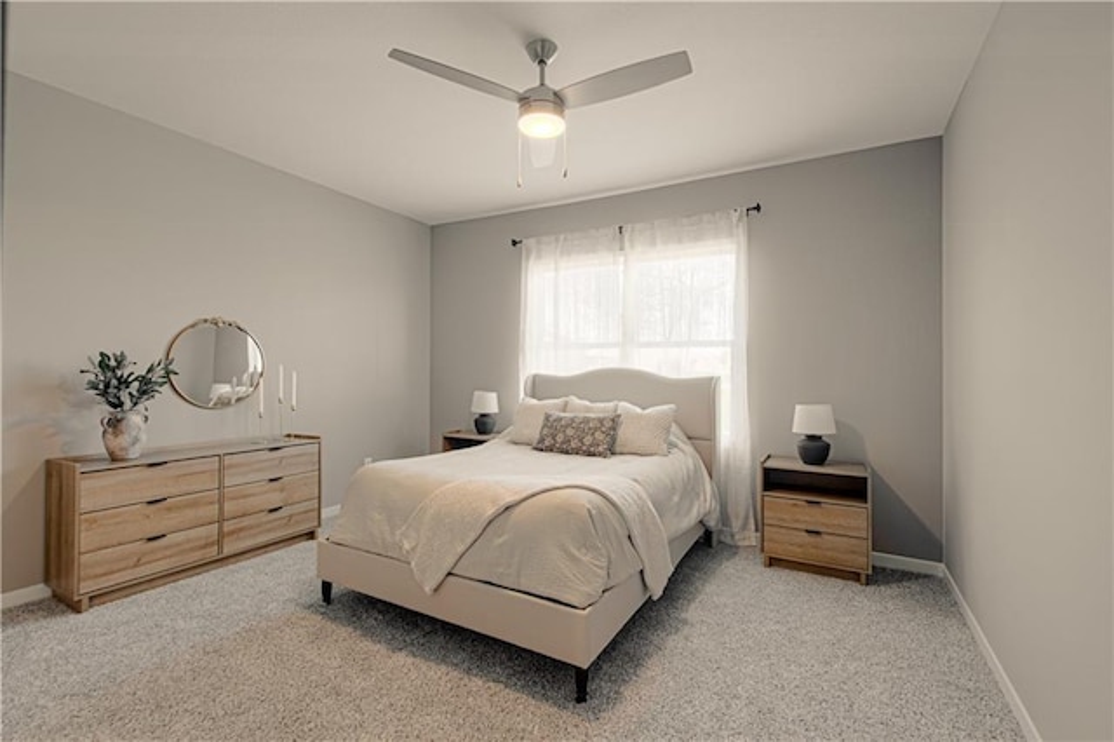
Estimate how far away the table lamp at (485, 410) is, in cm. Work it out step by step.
Endpoints: (485, 390), (485, 435)
Real span ≈ 38.8 cm
Apparent span = 435 − 390 = 45 px
Focal length ≈ 590 px
Distance from the camera = focal length × real span / apparent span = 590 × 38.8 / 45 = 508.7 cm
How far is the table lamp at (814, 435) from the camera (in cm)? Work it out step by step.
Endpoints: (814, 403), (814, 466)
Real span ≈ 38.9 cm
Apparent span = 466 − 403 = 63 px
Distance from the camera = focal length × real span / apparent span = 590 × 38.9 / 63 = 364.3 cm
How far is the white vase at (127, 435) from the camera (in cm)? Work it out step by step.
Endpoints: (124, 411), (124, 461)
Real span ≈ 27.3 cm
Apparent span = 461 − 411 = 50 px
Distance from the camera = focal length × real span / apparent span = 590 × 27.3 / 50 = 322.1 cm
